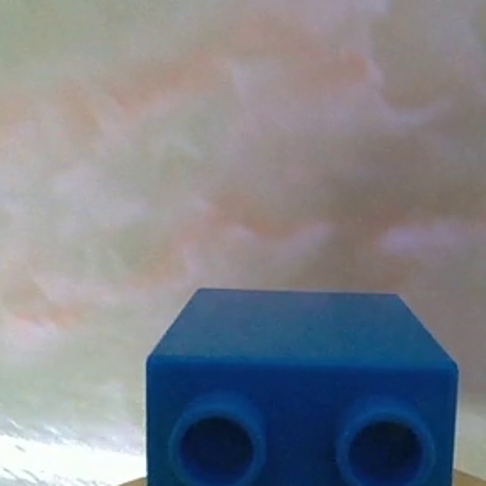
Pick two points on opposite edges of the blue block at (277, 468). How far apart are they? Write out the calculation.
Real size ≈ 3.2 cm
Edges: (149, 465), (451, 474)
Size in the image = √((451 - 149)² + (474 - 465)²) = 302 px
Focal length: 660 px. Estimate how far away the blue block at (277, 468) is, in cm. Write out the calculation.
Distance = focal length · real size / size in the image = 660 · 3.2 / 302 = 7.0 cm
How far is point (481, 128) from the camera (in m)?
0.126
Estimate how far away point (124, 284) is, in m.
0.136
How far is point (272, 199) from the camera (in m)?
0.131
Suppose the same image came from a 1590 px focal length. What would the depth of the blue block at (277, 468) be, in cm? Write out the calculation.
Distance = focal length · real size / size in the image = 1590 · 3.2 / 302 = 16.8 cm
